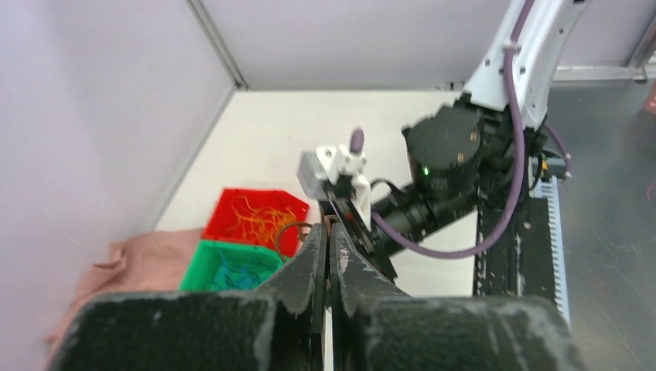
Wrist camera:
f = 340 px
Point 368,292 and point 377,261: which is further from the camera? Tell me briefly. Point 377,261, by depth.
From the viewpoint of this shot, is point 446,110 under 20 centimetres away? no
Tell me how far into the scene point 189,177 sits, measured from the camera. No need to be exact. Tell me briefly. Depth: 86 centimetres.
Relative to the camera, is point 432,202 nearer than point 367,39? yes
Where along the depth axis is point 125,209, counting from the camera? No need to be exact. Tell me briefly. I'd say 75 centimetres.
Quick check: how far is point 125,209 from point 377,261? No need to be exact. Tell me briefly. About 68 centimetres.
